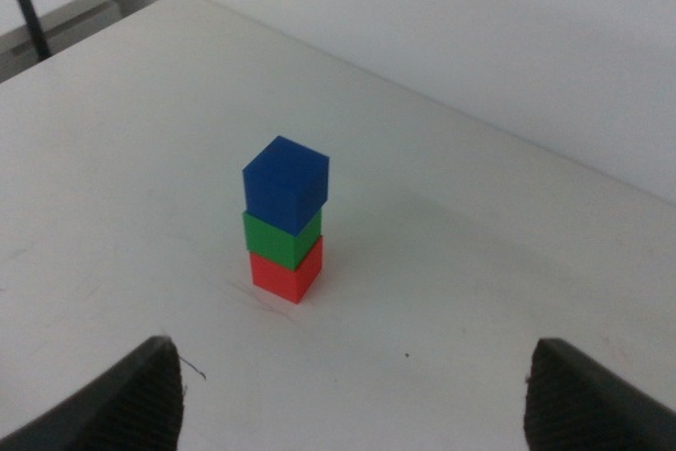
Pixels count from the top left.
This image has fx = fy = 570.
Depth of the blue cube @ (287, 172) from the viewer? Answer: Approximately 45.4 centimeters.
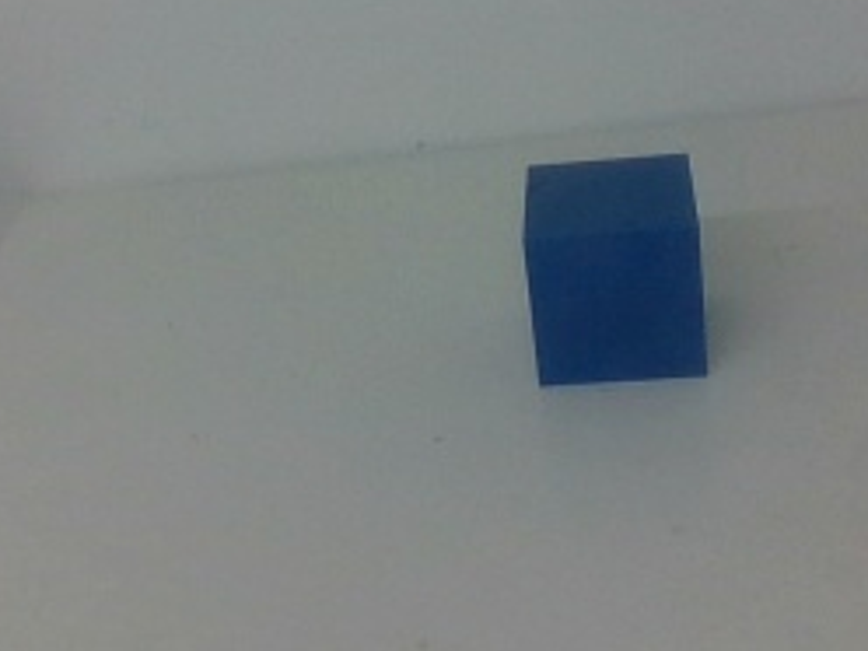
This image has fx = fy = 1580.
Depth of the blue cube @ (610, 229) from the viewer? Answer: Approximately 44.8 centimeters.
